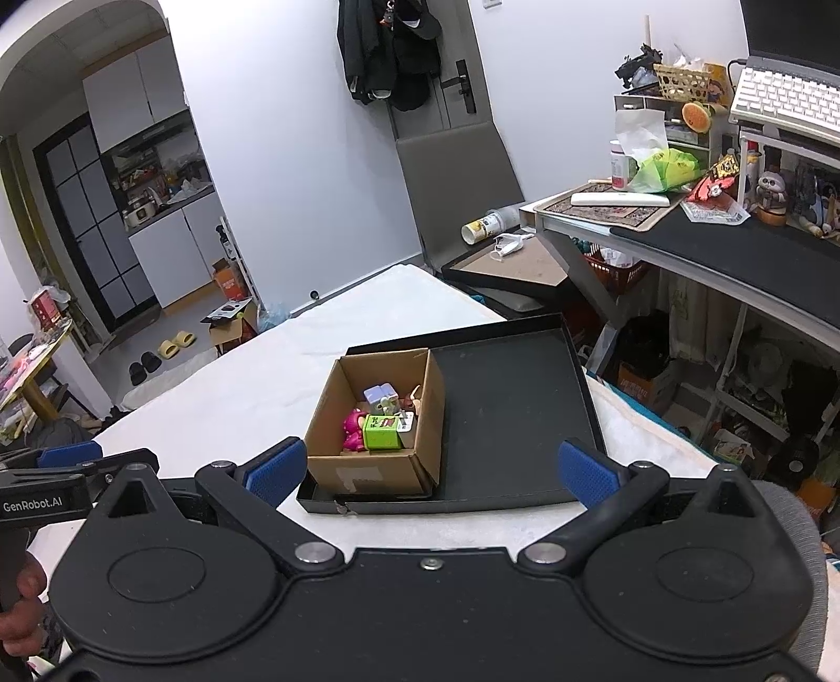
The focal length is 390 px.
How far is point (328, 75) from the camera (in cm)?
141.8
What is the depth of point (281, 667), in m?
0.032
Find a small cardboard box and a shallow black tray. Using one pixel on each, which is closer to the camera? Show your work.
Small cardboard box: at (409, 470), depth ≈ 41.9 cm
Shallow black tray: at (517, 392), depth ≈ 57.7 cm
Compare the depths: 41.9 < 57.7
Answer: small cardboard box
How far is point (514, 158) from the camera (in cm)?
114.7
